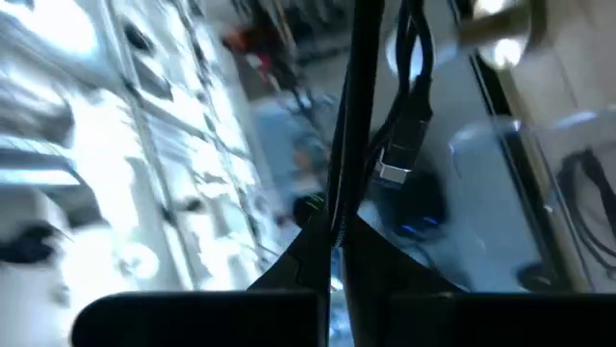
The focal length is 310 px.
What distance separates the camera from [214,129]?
3940mm

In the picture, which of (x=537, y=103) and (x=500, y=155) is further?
(x=500, y=155)

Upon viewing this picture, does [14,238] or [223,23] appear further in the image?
[223,23]

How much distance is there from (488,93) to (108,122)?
10.871 feet

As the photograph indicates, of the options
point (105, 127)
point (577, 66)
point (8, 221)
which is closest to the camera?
point (577, 66)

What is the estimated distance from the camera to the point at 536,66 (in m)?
0.353

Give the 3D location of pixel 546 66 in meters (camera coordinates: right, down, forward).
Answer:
(0.261, -0.121, 0.341)

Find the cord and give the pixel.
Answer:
(339, 217)

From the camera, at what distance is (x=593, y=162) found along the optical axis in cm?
32.2

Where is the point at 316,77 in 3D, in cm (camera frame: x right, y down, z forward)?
(7.1, -122.1, 386.3)

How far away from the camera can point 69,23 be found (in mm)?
2580

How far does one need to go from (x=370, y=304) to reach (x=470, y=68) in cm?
48.3

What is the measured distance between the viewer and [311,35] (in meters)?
3.276

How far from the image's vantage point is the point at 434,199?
9.049 ft

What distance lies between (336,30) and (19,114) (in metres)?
2.835

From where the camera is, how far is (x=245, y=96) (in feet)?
13.022

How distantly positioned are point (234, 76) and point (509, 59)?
3.863 metres

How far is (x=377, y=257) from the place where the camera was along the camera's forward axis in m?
0.071
